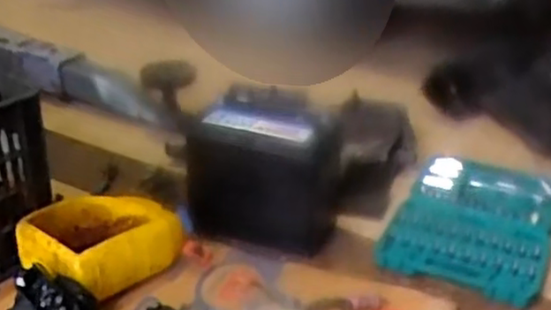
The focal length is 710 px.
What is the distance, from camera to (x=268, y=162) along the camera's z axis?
108.5 centimetres

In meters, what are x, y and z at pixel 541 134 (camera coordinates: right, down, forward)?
(0.591, -0.045, 1.582)

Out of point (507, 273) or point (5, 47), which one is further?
point (5, 47)

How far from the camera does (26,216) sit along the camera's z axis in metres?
1.038

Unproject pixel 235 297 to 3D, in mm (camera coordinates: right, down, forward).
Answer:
(-59, 208, 1028)

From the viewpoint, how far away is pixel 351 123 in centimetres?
132.0

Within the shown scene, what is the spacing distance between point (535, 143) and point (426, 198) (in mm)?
437

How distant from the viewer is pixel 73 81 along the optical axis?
1.587 metres

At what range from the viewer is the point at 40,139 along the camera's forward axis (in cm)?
105.4

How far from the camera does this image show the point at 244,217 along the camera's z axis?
3.737 feet

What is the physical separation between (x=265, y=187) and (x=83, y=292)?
33.3 centimetres

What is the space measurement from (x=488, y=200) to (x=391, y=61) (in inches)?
24.52

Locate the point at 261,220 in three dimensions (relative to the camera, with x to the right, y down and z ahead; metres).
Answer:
(-0.022, 0.106, 1.141)

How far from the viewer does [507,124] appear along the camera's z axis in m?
1.566

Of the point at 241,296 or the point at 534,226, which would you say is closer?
the point at 241,296

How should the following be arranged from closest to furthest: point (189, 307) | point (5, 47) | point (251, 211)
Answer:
point (189, 307), point (251, 211), point (5, 47)

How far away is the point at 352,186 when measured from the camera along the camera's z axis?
1.395m

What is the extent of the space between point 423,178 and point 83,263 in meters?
0.688

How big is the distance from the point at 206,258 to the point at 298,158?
0.686 ft

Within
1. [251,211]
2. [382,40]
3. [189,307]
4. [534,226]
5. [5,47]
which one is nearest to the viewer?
[189,307]

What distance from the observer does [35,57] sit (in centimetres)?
159.5

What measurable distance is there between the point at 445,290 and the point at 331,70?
1.213 metres

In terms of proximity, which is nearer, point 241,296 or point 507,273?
point 241,296
